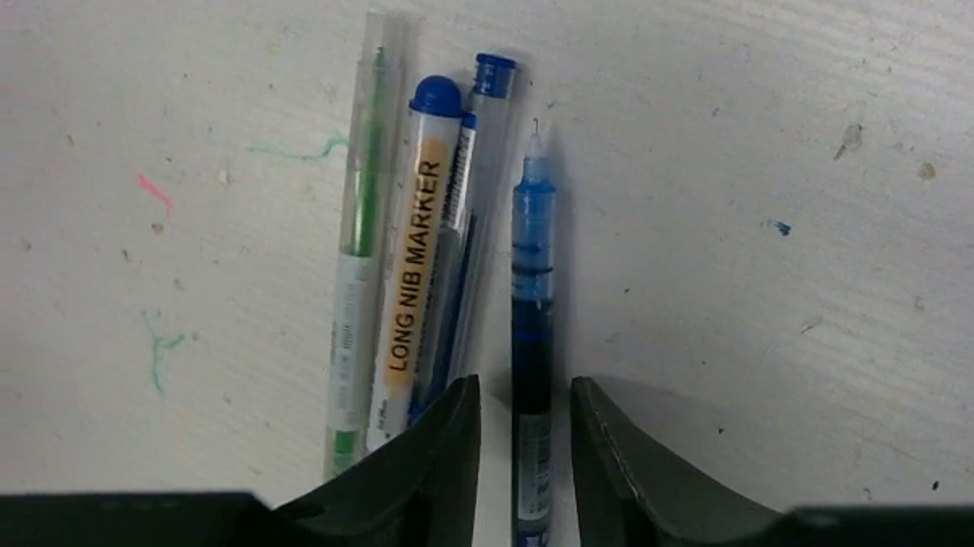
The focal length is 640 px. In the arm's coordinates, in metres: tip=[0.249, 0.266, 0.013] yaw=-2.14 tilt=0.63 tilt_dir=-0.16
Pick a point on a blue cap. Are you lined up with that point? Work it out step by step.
Blue cap: pixel (493, 78)
Where the gripper would land if it went straight down: (523, 365)
Offset right in the image ≈ -0.005 m
Offset up in the image ≈ 0.064 m
Image right, in the arm's axes = (cos(yaw), sin(yaw)) = (cos(-2.14), sin(-2.14)) = (-0.539, -0.842)
Image up, in the arm's axes = (-sin(yaw), cos(yaw)) = (0.842, -0.539)
Move = offset right · image right + offset up · image up = -0.005 · (-0.539, -0.842) + 0.064 · (0.842, -0.539) = (0.057, -0.030) m
Target = tip + move = (0.249, 0.266) + (0.057, -0.030) = (0.306, 0.236) m
Distance to move = √(0.057² + (-0.030)²) = 0.064 m
Lined up (within 0.02 m)? 0.064 ≥ 0.02, so no
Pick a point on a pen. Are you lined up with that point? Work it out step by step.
Pen: pixel (533, 194)
Where the gripper would land if it went straight down: (523, 365)
Offset right in the image ≈ 0.004 m
Offset up in the image ≈ 0.040 m
Image right, in the arm's axes = (cos(yaw), sin(yaw)) = (cos(-2.14), sin(-2.14)) = (-0.539, -0.842)
Image up, in the arm's axes = (-sin(yaw), cos(yaw)) = (0.842, -0.539)
Move = offset right · image right + offset up · image up = 0.004 · (-0.539, -0.842) + 0.040 · (0.842, -0.539) = (0.032, -0.025) m
Target = tip + move = (0.249, 0.266) + (0.032, -0.025) = (0.281, 0.241) m
Distance to move = √(0.032² + (-0.025)²) = 0.041 m
Lined up (within 0.02 m)? 0.041 ≥ 0.02, so no
